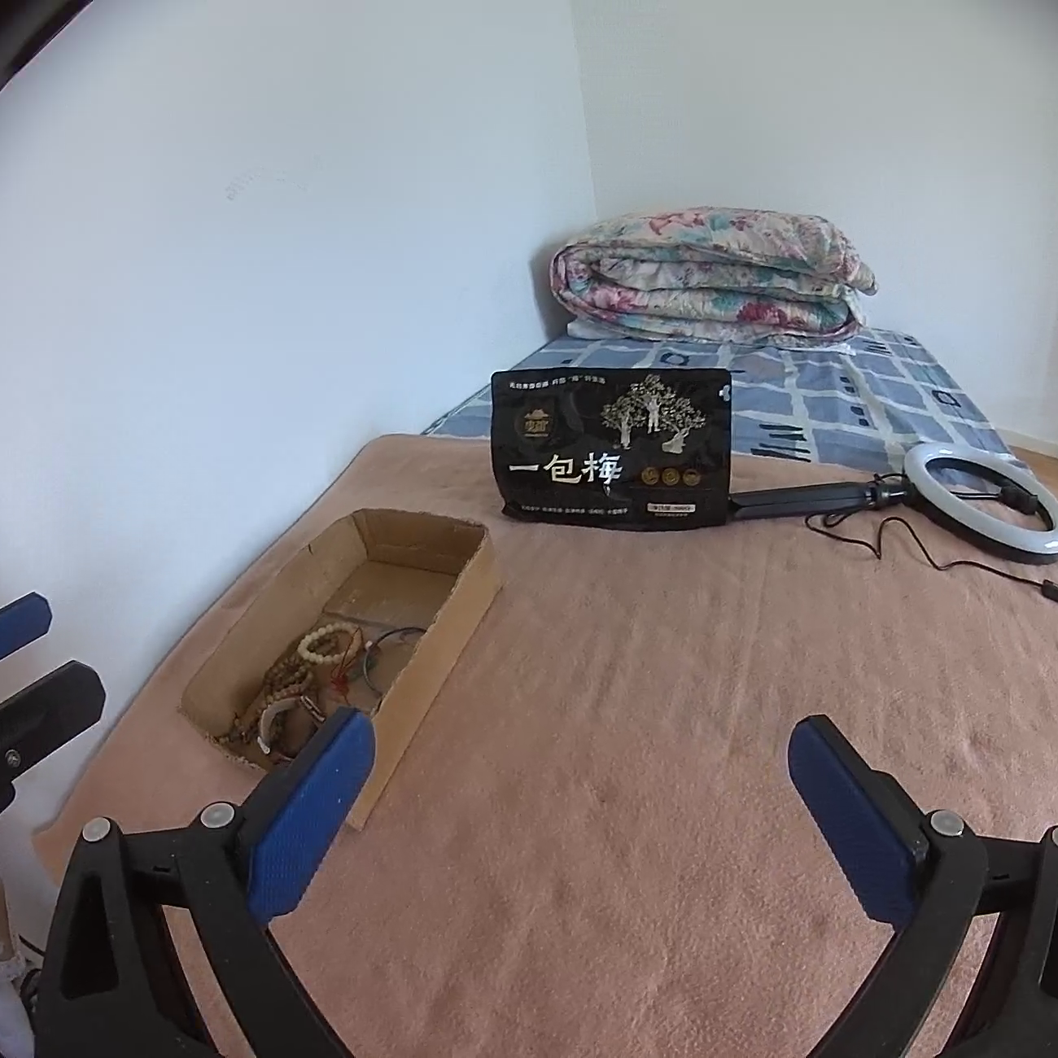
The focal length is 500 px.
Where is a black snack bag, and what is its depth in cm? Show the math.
Position in the image: (588, 446)
Edges: (491, 447), (730, 449)
Apparent size = √((730 − 491)² + (449 − 447)²) = 239 px
Actual size ≈ 23.2 cm
Distance from the camera = focal length × actual size / apparent size = 500 × 23.2 / 239 = 48.5 cm
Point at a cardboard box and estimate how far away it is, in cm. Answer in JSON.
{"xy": [380, 570], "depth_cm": 46.9}
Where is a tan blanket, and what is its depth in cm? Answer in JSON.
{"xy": [588, 861], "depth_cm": 25.0}
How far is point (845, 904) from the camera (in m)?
0.20
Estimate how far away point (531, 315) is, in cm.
108.0
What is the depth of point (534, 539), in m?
0.50
